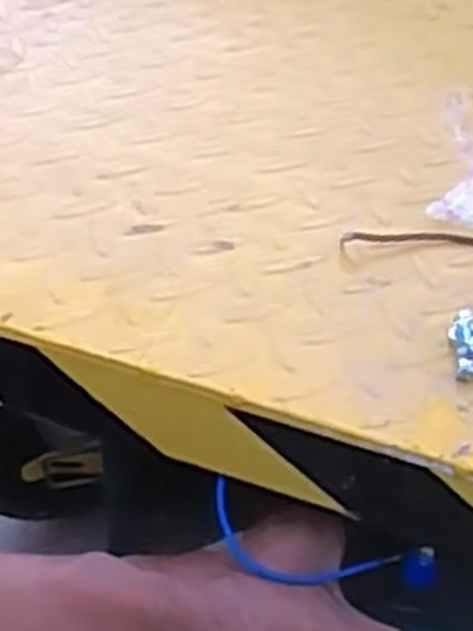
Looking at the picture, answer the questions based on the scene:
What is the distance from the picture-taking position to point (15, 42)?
0.674 meters

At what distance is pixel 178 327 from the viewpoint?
1.523ft

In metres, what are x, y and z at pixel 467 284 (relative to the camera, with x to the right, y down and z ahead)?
(0.107, -0.014, 0.487)

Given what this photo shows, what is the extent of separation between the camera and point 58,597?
421 millimetres

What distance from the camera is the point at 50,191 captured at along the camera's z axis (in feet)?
1.820

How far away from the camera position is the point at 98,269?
499 millimetres

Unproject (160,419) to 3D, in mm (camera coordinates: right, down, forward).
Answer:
(-33, 46, 457)

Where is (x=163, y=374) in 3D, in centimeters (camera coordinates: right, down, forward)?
(-3.1, 2.6, 44.3)

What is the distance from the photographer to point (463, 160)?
54.6cm

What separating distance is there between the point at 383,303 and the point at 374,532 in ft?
0.344

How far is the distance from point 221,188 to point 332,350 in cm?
14.0

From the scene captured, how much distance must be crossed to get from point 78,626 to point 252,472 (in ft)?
0.327

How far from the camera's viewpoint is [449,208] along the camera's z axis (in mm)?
525

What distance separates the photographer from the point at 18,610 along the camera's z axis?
1.352 ft

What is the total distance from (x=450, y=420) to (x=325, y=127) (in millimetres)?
242

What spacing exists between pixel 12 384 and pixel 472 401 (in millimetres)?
211

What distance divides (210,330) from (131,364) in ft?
0.129

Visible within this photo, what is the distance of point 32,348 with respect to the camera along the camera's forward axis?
46.9cm
